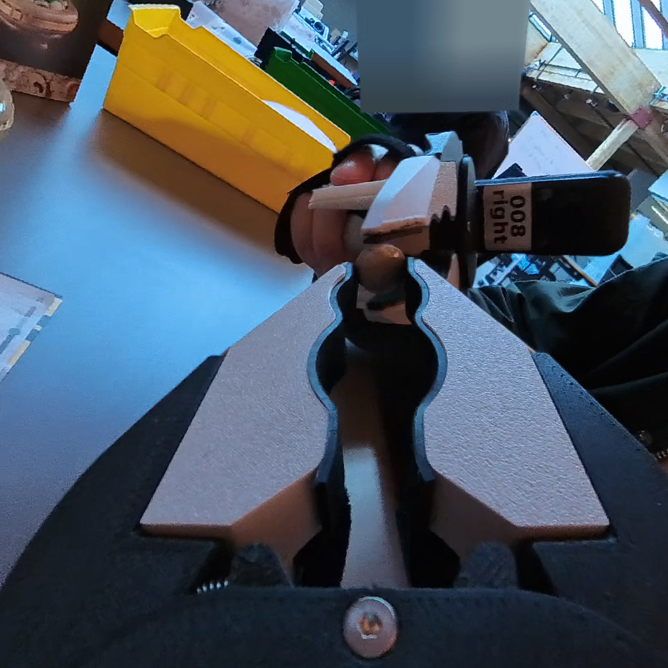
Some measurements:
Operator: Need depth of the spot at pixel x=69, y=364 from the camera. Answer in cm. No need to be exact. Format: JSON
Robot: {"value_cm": 24}
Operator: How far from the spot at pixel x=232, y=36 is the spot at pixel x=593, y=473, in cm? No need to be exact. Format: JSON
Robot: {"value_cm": 135}
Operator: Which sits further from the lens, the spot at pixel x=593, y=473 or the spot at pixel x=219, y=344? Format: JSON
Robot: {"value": "spot at pixel x=219, y=344"}
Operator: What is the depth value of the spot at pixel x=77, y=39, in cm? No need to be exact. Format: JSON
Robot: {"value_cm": 41}
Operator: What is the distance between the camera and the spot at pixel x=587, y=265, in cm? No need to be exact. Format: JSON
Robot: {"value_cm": 416}
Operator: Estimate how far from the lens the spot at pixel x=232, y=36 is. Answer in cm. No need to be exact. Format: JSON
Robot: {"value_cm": 114}
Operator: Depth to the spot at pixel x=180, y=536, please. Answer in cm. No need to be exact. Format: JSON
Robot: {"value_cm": 7}
